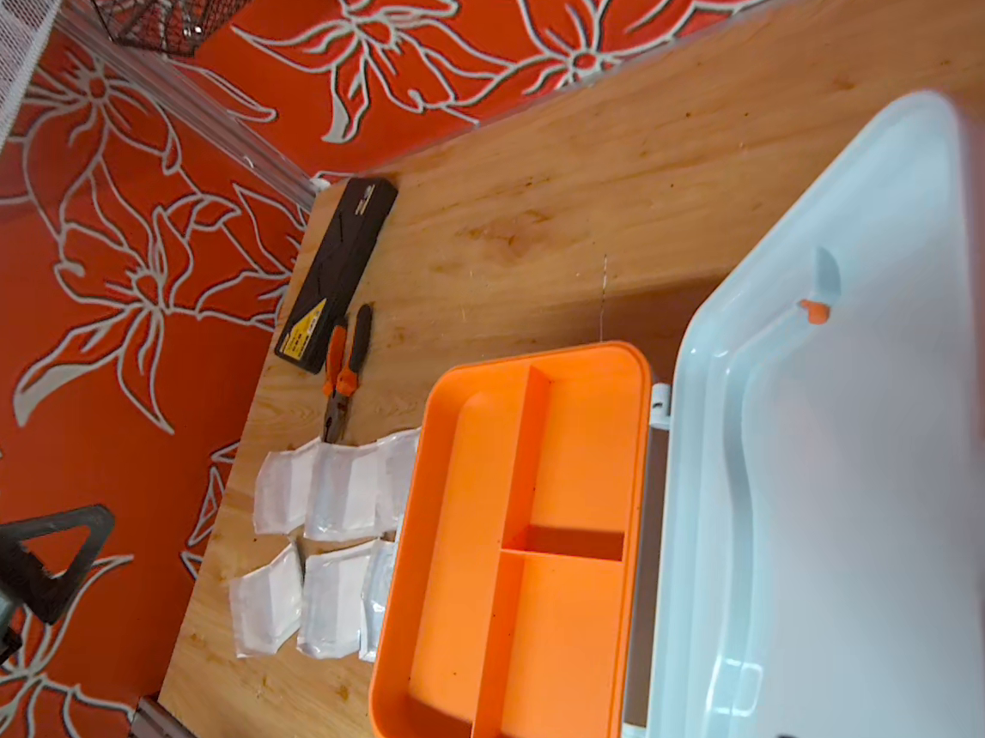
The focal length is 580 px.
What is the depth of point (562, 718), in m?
0.291
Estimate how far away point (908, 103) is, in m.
0.147
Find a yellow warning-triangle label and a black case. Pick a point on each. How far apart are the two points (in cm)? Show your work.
Yellow warning-triangle label: pixel (307, 333), depth ≈ 74.1 cm
Black case: pixel (342, 256), depth ≈ 74.9 cm
Offset in the image plane ≈ 10.4 cm
Depth offset = 74.9 - 74.1 = 0.8 cm
Total distance = sqrt(offset in the image plane^2 + depth offset^2) = sqrt(10.4^2 + 0.8^2) = 10.4 cm
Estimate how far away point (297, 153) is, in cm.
84.9
